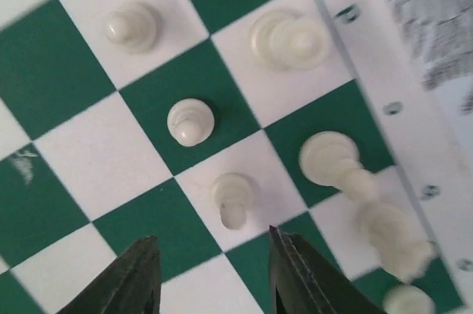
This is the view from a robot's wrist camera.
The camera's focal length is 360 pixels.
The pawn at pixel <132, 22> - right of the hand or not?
No
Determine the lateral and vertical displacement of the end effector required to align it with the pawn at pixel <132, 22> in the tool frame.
Left 0.027 meters, then up 0.055 meters
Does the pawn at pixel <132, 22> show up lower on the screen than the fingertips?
No
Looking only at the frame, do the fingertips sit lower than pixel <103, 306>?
No
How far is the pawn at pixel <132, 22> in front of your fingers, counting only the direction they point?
Approx. 0.034 meters
